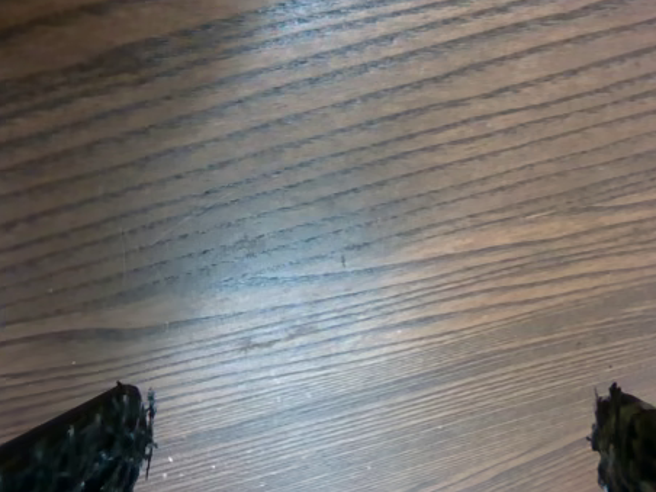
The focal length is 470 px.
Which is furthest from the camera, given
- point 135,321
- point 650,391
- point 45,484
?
point 650,391

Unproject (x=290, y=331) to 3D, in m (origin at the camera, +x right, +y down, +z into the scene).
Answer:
(-0.014, 0.034, 0.189)

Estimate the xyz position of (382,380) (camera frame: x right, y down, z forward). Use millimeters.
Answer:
(25, 62, 215)

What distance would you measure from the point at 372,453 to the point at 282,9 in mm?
207

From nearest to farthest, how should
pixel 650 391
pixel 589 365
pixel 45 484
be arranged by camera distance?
pixel 45 484 < pixel 589 365 < pixel 650 391

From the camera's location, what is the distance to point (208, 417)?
0.669 feet

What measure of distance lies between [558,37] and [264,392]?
175mm

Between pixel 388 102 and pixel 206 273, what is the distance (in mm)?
84

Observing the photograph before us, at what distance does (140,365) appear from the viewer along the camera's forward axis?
18.3 centimetres

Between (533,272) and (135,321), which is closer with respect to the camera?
(135,321)

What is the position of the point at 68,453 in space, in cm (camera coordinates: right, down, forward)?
(-4.0, 3.2, 7.8)

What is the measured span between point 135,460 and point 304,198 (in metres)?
0.091

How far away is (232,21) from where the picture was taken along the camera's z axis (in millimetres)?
130

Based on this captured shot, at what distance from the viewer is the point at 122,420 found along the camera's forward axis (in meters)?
0.092

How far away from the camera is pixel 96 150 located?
0.463 feet

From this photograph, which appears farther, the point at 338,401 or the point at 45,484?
the point at 338,401

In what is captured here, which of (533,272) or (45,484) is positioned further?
(533,272)

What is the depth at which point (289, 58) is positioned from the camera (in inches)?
5.40

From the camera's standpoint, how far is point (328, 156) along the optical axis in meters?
0.154

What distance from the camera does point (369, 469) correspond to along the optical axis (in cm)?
24.8

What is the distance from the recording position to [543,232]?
0.189 metres

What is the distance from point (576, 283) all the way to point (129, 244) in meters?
0.186
